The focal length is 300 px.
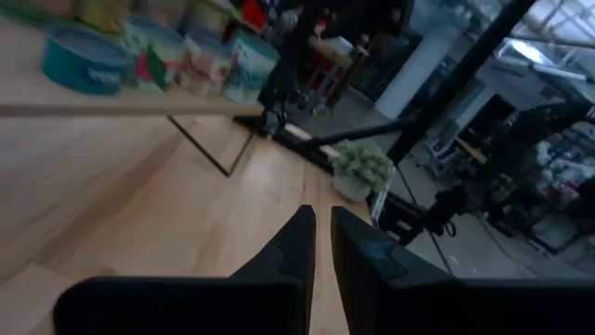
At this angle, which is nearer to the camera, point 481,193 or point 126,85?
point 126,85

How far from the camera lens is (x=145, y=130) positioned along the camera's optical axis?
1.695 feet

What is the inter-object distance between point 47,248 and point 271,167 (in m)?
0.421

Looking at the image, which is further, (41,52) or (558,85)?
(558,85)

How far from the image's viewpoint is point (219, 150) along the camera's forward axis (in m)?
0.601

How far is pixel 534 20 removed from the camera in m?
3.808

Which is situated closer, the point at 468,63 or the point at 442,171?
the point at 468,63

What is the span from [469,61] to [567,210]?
14.763 feet

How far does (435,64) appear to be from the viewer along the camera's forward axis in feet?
14.819

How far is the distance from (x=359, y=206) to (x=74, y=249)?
583 millimetres

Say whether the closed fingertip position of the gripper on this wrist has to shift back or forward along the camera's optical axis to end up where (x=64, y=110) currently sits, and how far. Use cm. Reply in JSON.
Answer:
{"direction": "forward", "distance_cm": 13.0}

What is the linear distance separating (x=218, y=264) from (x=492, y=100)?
5.107m

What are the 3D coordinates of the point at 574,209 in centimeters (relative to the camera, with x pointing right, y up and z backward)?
(351.5, -51.1, -381.1)

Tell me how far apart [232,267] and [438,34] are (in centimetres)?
496.1

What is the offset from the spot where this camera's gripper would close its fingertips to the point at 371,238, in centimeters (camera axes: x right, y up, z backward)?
(0.9, 0.1, 3.1)

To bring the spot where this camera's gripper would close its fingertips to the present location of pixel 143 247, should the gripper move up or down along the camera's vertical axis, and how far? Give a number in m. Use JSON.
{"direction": "down", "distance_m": 0.071}

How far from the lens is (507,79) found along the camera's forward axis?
4.498 metres

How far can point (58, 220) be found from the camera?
31.5 centimetres

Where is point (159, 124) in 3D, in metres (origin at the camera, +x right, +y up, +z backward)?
(-0.259, 0.085, -0.555)

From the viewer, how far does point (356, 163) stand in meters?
0.673

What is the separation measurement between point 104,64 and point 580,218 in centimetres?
519.8

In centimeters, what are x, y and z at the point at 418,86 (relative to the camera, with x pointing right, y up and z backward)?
(185.6, 130.4, -466.3)

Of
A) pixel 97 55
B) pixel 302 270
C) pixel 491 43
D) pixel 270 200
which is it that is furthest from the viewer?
pixel 491 43

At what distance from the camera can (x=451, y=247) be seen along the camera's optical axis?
305.2cm

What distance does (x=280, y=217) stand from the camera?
0.538 metres

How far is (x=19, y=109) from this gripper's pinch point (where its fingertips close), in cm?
24.5

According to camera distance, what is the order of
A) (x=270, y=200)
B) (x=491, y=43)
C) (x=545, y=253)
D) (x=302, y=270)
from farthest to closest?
(x=545, y=253) → (x=491, y=43) → (x=270, y=200) → (x=302, y=270)
